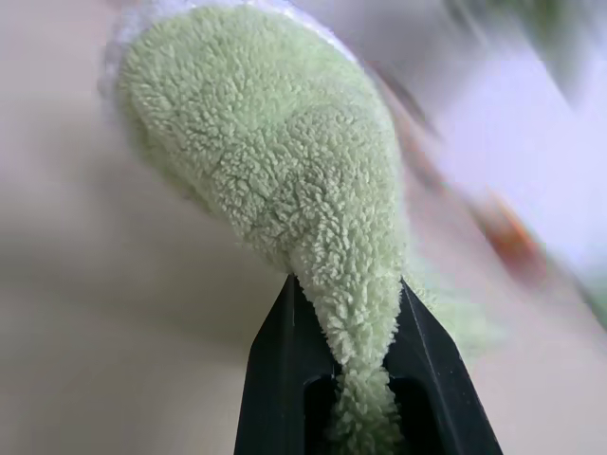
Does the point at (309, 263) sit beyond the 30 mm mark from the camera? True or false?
true
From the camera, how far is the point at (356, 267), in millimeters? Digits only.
64
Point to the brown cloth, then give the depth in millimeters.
not in the image
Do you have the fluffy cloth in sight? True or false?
true
